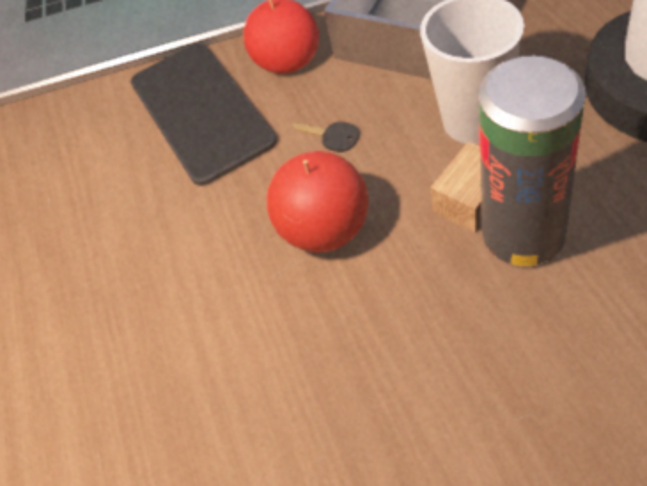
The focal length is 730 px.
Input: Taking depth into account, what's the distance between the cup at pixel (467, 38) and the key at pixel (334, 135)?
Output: 120 millimeters.
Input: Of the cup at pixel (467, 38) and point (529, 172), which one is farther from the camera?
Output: The cup at pixel (467, 38).
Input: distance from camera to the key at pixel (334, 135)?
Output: 540 millimeters.
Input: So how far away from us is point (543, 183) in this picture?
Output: 380 millimeters.
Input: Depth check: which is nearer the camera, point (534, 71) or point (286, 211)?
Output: Point (534, 71).
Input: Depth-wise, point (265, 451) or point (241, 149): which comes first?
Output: Point (265, 451).
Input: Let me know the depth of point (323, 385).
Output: 436 millimeters.
